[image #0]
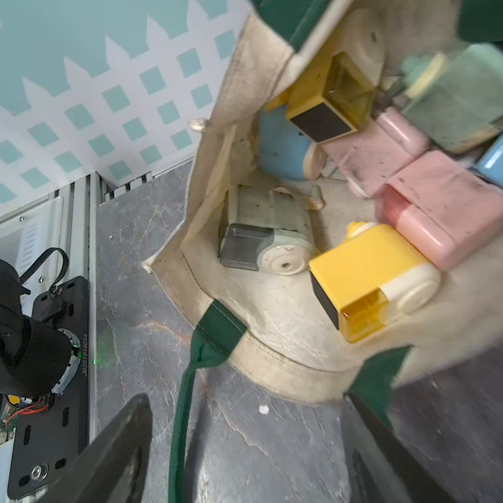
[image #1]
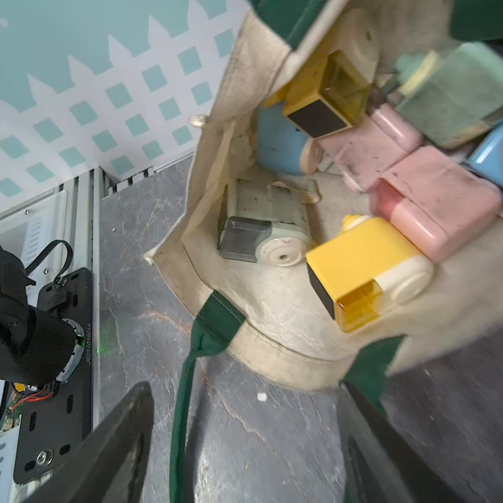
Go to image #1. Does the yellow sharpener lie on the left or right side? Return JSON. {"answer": "right"}
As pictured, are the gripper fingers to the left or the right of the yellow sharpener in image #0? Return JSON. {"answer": "left"}
